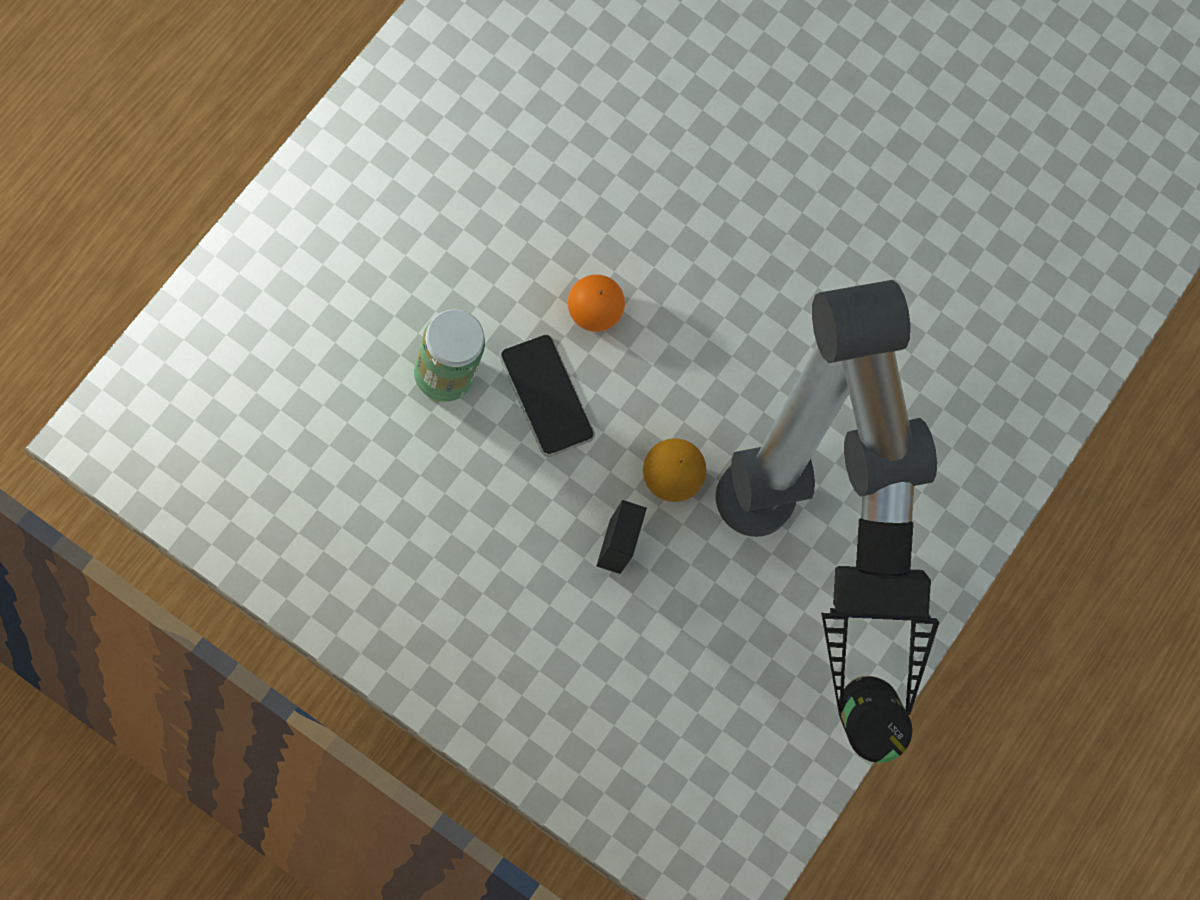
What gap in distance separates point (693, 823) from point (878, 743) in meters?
0.350

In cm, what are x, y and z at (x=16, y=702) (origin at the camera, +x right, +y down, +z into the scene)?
(-85.4, 37.0, 353.8)

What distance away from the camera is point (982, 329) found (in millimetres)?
3188

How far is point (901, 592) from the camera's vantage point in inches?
106.16

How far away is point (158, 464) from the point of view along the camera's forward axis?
9.703 ft

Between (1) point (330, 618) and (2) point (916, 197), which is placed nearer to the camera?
(1) point (330, 618)

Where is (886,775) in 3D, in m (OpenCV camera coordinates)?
(0.441, 0.501, 3.717)

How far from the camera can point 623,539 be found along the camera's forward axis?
2927 mm

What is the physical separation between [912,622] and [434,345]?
0.662m

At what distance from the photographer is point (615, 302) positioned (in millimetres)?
3049

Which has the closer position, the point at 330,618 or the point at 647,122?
the point at 330,618

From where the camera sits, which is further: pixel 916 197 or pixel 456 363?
pixel 916 197

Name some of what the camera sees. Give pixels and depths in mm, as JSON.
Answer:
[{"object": "phone", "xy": [547, 395], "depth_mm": 3055}, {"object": "box", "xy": [621, 537], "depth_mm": 2927}]

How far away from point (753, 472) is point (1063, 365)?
52.4 cm

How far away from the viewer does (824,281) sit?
317.2 cm

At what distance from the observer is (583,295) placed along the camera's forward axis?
3044 millimetres

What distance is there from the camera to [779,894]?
292.6 cm

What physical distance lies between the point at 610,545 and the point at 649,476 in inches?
4.88
